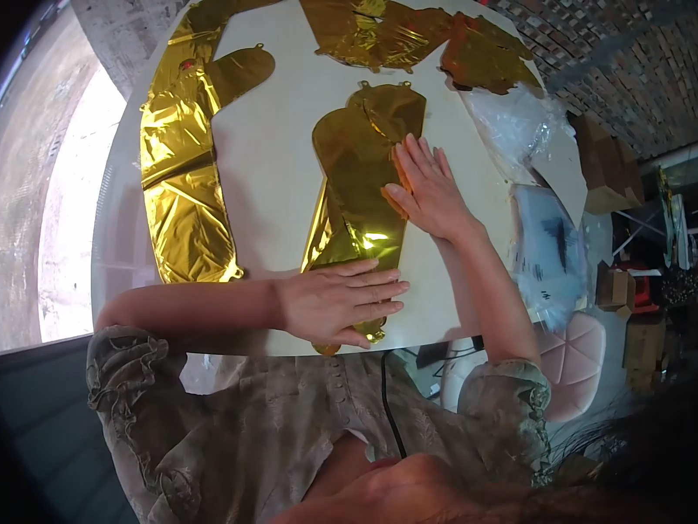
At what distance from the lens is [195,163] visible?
315 millimetres

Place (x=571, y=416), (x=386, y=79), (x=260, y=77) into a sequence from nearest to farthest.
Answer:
(x=260, y=77), (x=386, y=79), (x=571, y=416)

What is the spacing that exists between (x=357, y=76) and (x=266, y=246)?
1.023 ft

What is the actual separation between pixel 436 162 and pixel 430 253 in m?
0.145

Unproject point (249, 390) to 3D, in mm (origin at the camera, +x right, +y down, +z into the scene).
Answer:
(-128, 160, 292)

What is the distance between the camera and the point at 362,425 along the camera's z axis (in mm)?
256

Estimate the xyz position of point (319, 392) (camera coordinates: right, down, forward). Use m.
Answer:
(-0.041, 0.167, 0.313)

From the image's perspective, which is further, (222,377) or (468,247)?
(222,377)

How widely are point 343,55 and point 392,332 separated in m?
0.465

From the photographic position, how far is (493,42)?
457 mm

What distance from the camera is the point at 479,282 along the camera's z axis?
325mm

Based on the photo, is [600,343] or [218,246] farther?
[600,343]

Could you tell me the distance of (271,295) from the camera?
0.281 metres

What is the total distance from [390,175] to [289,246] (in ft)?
0.575

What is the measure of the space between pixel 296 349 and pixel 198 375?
0.950 meters

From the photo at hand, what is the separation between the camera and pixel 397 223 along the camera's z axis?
0.366m

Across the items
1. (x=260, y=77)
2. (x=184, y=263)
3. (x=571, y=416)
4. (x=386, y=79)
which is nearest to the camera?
(x=184, y=263)

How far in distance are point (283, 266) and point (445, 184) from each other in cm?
24.8

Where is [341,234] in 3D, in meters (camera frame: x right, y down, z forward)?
(-0.010, -0.035, 0.345)

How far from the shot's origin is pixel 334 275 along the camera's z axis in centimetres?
32.2

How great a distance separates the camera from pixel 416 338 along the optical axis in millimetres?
355

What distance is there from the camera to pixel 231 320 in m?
0.271
